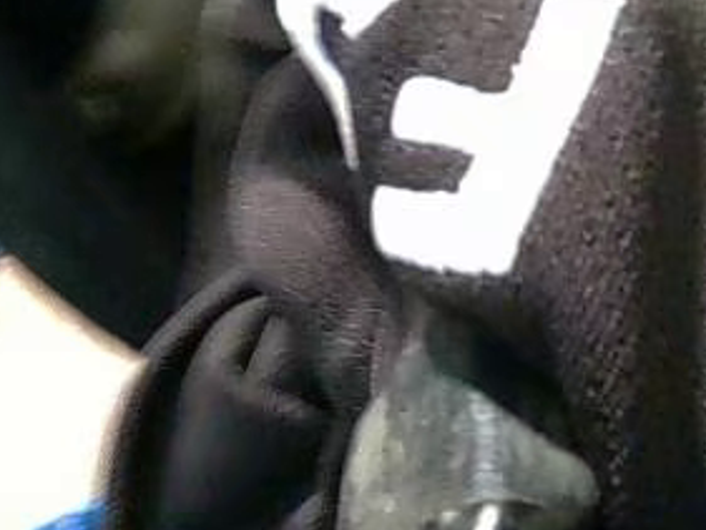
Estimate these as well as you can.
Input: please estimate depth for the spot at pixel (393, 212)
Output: 0.063 meters
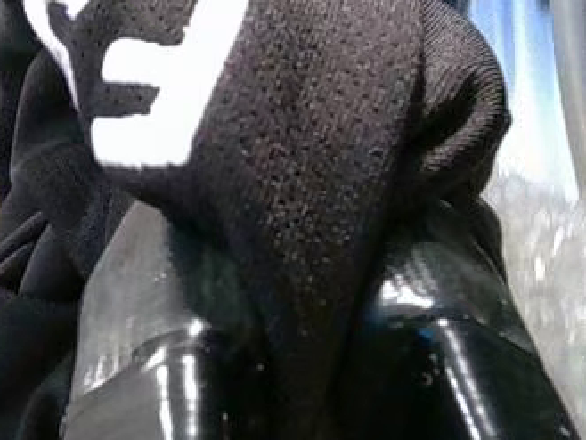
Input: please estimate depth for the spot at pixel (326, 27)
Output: 0.061 meters
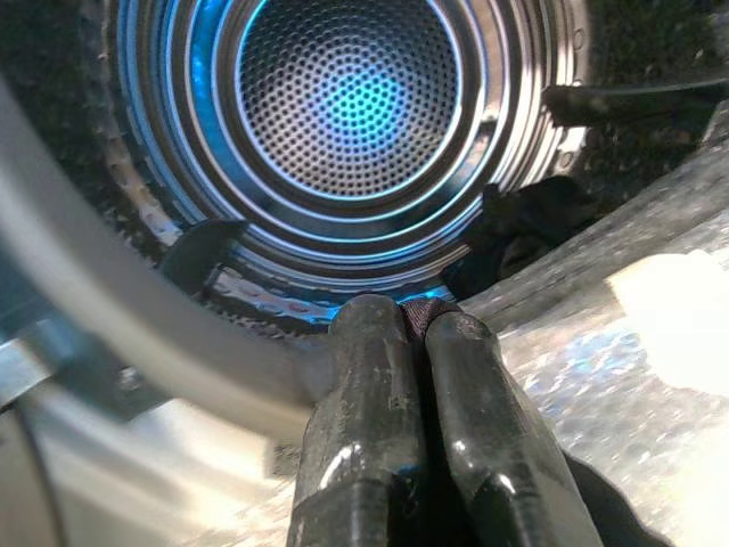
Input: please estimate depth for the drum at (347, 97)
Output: 0.686 meters
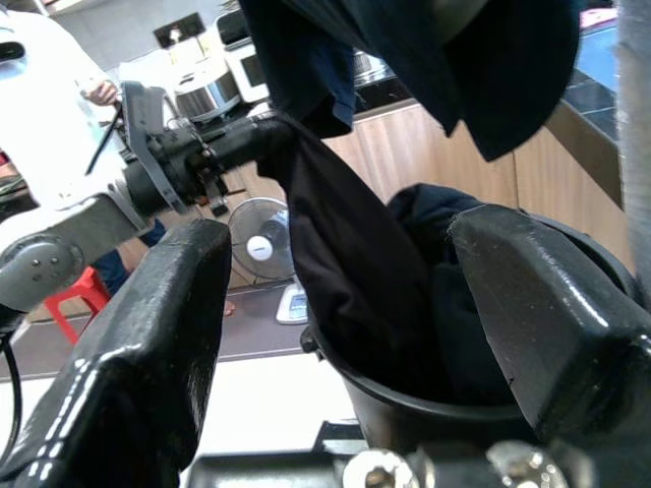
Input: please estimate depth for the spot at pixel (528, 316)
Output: 0.070 meters
